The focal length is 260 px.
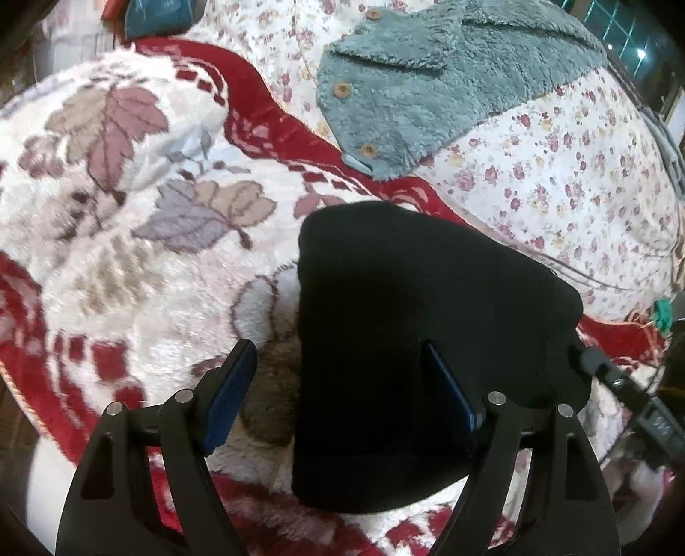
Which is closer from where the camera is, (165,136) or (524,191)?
(165,136)

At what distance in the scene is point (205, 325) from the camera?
0.144 meters

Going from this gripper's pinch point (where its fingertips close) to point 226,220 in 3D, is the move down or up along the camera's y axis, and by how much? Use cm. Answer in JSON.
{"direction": "up", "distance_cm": 8.4}

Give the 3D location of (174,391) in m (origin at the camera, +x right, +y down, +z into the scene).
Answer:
(-0.090, 0.061, 0.114)

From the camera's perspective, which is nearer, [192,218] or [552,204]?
[192,218]

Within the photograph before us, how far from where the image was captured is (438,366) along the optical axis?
94 millimetres

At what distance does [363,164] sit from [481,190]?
201 millimetres

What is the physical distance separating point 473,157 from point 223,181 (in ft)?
1.216

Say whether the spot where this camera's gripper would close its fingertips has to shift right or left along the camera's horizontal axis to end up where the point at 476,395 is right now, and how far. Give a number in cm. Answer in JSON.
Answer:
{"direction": "right", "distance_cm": 4.5}

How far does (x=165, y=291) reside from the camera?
14.7 centimetres

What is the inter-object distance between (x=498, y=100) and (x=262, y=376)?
499mm

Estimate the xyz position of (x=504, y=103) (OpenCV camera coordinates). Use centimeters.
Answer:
(27.8, -29.7, 30.4)

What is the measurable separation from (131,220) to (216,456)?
0.202m

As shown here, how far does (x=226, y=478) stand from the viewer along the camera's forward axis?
9.6 cm

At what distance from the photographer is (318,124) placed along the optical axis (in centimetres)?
38.1

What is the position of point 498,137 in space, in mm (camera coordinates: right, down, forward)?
(271, -242, 341)

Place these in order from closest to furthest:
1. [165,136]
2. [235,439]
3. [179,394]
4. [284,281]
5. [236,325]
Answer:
[179,394]
[235,439]
[236,325]
[284,281]
[165,136]

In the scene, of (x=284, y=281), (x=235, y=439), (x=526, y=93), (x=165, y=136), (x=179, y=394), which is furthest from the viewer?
(x=526, y=93)

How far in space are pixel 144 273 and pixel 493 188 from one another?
476 millimetres

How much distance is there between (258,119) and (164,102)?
0.160 m

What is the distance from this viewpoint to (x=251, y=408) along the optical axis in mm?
125

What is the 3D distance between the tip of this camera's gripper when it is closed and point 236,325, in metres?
0.066

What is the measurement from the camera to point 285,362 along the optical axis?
5.76 inches

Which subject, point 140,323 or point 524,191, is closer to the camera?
point 140,323

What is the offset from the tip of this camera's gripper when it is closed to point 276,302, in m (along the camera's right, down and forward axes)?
(-0.041, -0.020, 0.039)

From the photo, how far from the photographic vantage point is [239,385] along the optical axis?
0.092m

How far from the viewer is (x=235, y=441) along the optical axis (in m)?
0.111
